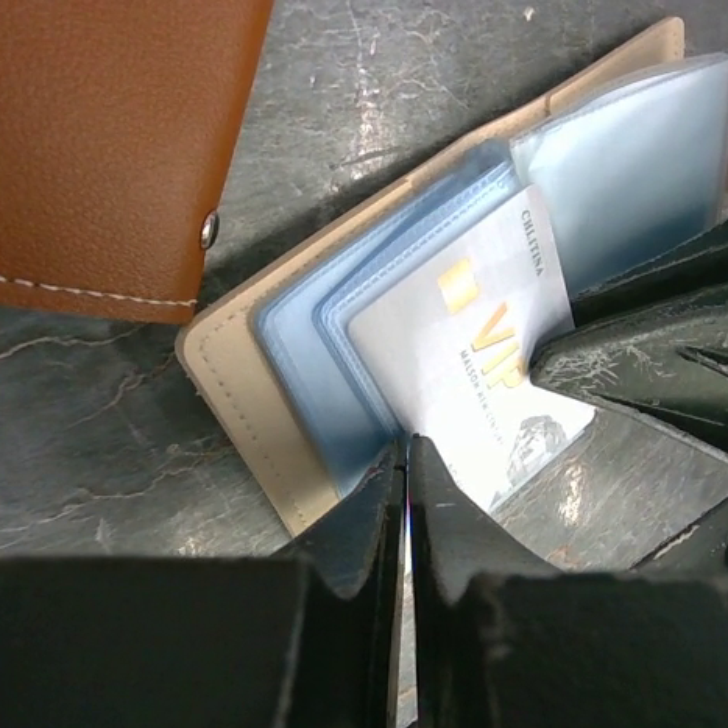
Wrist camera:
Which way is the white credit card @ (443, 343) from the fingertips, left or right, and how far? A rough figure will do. The horizontal offset in the image from the tool tip to the white credit card @ (443, 343) is 1 cm to the right.
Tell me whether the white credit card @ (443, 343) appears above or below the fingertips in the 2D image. In the 2D image, the white credit card @ (443, 343) is above the fingertips.
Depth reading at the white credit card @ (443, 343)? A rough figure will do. The z-distance from the camera to the white credit card @ (443, 343) is 14 cm.
